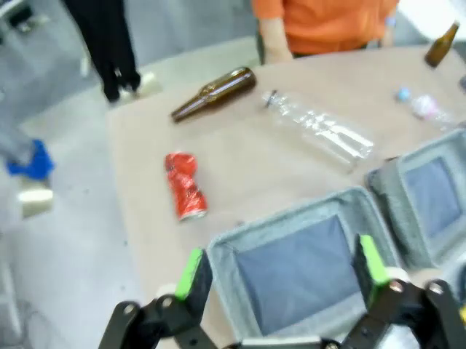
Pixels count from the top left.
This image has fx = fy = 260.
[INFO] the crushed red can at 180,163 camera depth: 0.454m
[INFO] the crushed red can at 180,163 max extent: 0.118m
